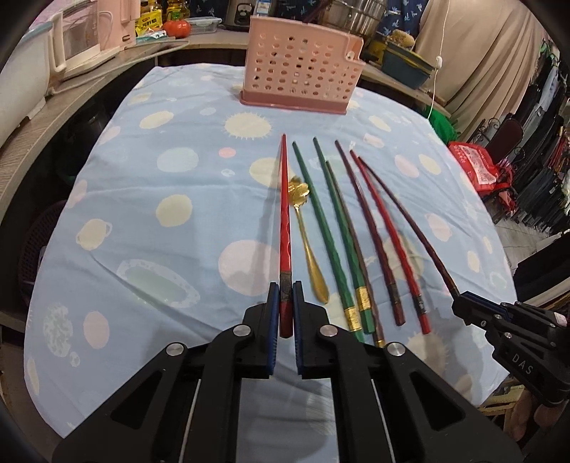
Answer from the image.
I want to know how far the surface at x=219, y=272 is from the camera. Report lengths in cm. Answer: About 15.9 cm from the camera.
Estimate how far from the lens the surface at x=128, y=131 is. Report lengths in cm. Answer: I'd estimate 22.5 cm.
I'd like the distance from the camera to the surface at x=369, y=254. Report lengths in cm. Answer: Maybe 19.5 cm.
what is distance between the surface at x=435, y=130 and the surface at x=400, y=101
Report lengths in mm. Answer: Close to 245 mm.
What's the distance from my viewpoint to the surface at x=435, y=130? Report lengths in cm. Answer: Close to 77.4 cm.
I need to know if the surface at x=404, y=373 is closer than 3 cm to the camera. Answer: No.
